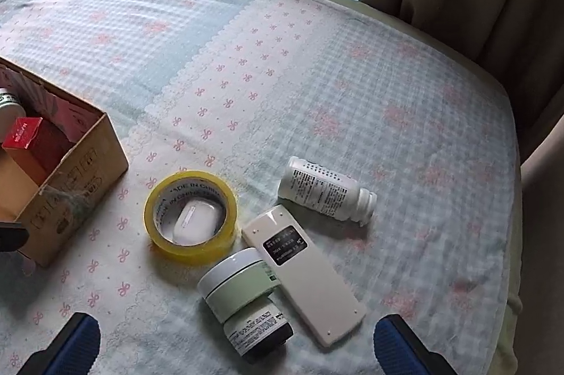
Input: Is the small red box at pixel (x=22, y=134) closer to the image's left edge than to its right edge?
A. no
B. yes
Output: B
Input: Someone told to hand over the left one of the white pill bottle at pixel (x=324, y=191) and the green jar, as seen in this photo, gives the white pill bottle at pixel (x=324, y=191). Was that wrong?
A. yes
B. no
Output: A
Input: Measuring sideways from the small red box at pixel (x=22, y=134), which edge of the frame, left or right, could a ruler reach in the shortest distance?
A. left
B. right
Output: A
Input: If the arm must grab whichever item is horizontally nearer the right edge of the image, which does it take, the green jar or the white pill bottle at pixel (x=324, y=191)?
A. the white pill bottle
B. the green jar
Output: A
